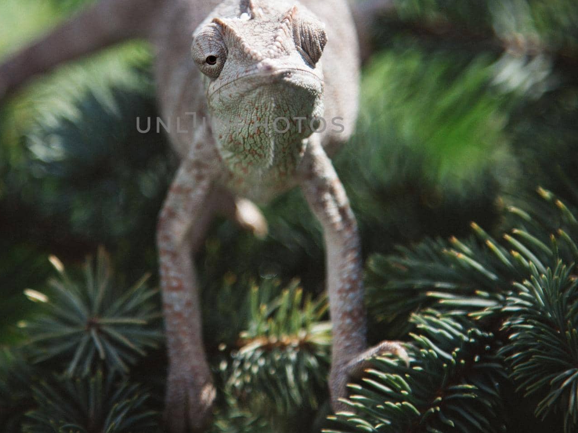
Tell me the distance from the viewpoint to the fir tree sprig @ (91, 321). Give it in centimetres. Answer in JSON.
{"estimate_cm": 27.1}
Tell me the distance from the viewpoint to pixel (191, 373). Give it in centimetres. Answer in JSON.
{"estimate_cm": 27.8}
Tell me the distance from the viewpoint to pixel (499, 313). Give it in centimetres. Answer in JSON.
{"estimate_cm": 25.9}
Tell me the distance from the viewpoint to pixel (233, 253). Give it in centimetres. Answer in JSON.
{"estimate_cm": 32.3}
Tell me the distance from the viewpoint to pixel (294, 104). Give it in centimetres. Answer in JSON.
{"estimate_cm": 25.9}
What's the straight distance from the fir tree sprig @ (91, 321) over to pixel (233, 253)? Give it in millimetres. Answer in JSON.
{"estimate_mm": 64}
